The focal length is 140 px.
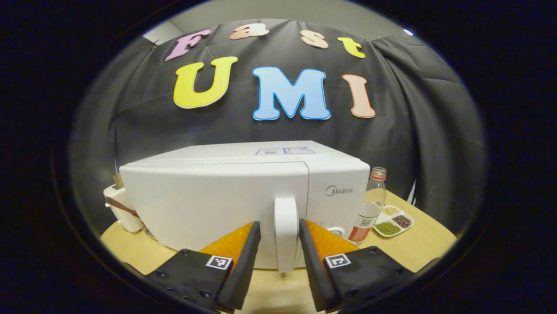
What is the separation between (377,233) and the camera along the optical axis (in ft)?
0.94

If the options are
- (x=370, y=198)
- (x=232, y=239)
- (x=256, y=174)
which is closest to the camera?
(x=232, y=239)

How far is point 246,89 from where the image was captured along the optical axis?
22.31 inches

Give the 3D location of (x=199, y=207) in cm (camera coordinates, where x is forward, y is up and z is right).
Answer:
(14.9, -6.9, -10.1)

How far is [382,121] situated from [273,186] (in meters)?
0.82

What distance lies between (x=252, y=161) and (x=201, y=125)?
0.54m

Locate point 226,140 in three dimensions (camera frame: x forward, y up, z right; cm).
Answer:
(59.6, 10.0, -23.4)

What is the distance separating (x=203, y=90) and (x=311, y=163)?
675 mm

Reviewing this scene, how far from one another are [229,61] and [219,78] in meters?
0.14

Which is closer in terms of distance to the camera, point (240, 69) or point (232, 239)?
point (232, 239)

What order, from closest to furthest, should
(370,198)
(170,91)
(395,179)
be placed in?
(370,198), (170,91), (395,179)

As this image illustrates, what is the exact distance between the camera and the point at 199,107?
1.764ft

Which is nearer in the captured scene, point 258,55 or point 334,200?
point 334,200

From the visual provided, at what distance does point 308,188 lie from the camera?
0.14m

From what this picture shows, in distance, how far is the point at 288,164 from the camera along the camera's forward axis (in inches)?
6.10

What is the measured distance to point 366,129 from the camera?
2.030ft

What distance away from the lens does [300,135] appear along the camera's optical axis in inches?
24.35

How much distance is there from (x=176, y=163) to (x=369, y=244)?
0.49 metres

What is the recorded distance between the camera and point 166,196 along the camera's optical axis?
145 mm

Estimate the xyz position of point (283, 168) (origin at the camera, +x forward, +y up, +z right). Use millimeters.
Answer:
(143, -11, 6)

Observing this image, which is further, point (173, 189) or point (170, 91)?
point (170, 91)

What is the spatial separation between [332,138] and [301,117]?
0.615 ft

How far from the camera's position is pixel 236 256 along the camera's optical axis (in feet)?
0.24
